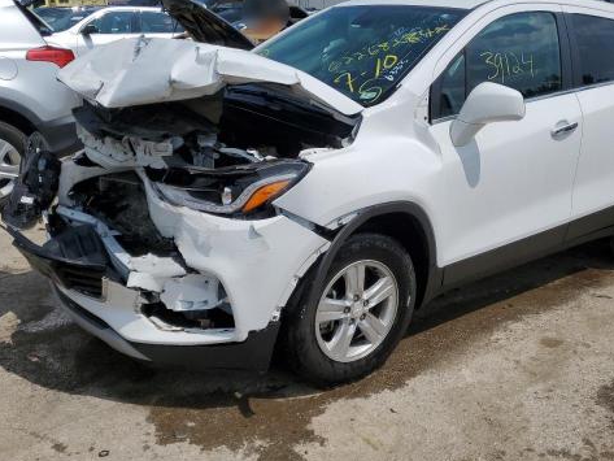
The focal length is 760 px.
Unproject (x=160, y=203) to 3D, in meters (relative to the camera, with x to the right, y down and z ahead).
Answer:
(-0.60, -0.11, 3.14)

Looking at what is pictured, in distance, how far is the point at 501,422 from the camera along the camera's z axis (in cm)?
332

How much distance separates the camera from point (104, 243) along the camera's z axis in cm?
336

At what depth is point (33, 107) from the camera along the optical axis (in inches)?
241

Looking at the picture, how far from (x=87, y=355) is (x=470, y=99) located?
2.28 metres

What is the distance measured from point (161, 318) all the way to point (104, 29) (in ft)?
31.6

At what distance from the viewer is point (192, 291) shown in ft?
10.2

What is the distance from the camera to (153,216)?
317 cm

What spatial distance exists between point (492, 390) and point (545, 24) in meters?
2.09

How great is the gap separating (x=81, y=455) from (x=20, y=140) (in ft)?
12.1

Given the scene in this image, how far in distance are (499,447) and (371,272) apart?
3.10 feet

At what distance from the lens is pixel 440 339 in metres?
4.12

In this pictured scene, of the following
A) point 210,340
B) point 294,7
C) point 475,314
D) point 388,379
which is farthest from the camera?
point 294,7

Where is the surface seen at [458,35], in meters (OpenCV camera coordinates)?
(0.76, -0.98, 3.75)

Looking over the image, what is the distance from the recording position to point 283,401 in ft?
11.3

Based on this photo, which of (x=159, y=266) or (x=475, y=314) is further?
(x=475, y=314)

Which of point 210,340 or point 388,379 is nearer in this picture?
point 210,340

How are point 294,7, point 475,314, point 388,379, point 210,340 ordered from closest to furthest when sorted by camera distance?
point 210,340 → point 388,379 → point 475,314 → point 294,7

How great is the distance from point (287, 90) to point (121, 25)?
935cm

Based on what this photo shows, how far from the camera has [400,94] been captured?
11.5ft

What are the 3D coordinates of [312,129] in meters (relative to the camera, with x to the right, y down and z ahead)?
(0.02, -0.47, 3.48)

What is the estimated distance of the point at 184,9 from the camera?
4.27 meters
